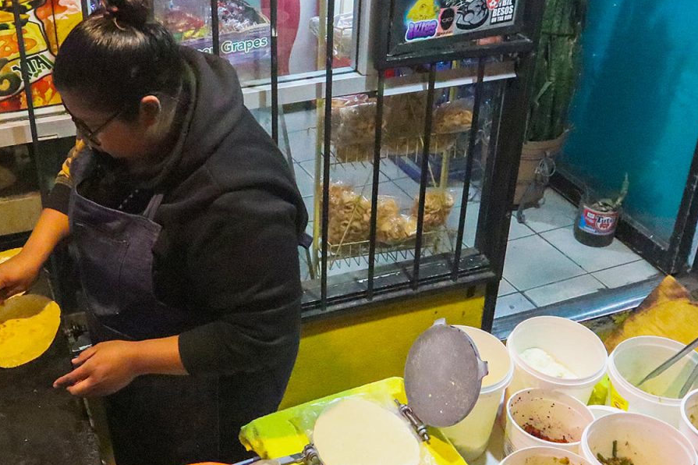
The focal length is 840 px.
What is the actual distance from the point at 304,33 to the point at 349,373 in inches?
39.9

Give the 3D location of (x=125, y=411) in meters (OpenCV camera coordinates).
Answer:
(-0.50, 0.40, 1.84)

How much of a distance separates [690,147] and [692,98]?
196 mm

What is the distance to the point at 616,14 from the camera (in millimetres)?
3938

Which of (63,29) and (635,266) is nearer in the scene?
(63,29)

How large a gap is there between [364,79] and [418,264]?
0.58m

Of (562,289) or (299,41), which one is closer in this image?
(299,41)

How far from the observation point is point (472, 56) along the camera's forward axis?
222 cm

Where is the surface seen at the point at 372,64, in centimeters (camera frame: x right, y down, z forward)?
(6, -43, 219)

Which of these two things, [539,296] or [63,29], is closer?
[63,29]

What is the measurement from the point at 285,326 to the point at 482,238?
1.14 metres

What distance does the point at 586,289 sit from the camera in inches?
145

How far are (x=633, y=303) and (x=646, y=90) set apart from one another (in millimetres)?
968

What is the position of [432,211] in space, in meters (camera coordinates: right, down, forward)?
(0.25, -0.06, 2.55)

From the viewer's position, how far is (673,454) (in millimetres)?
1444

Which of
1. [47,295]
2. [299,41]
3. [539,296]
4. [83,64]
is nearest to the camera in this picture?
[83,64]

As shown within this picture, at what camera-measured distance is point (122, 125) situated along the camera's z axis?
1445mm

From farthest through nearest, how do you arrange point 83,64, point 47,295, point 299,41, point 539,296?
point 539,296
point 299,41
point 47,295
point 83,64

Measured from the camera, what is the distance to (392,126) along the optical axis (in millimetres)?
2367

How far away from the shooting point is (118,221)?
157 cm

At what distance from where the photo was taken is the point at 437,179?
2.55m

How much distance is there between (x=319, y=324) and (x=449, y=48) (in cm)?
84

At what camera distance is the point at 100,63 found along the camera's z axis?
1382 mm
